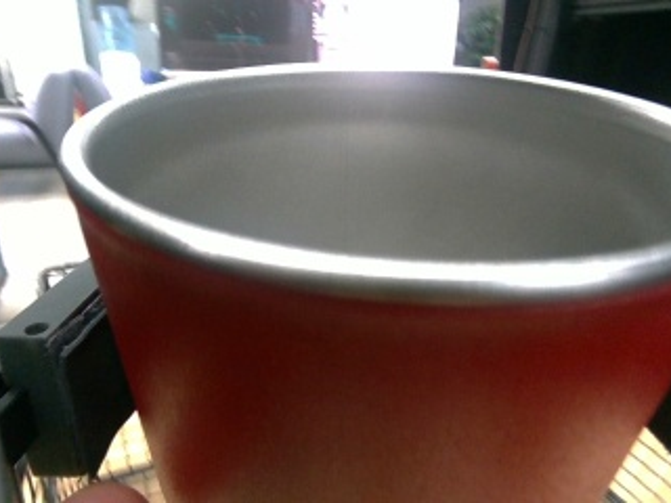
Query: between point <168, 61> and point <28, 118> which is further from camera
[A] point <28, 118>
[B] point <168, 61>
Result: [A]
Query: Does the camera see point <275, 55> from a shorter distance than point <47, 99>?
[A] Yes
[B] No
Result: [A]
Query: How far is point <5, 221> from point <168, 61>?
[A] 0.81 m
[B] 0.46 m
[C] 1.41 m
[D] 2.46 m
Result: [C]
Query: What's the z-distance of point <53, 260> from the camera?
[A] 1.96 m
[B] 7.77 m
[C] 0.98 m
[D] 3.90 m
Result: [A]
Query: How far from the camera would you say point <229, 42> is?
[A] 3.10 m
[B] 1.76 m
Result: [B]
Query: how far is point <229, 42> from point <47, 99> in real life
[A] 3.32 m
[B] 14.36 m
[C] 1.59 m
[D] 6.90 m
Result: [C]
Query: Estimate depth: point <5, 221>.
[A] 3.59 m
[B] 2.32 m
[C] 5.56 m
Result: [B]
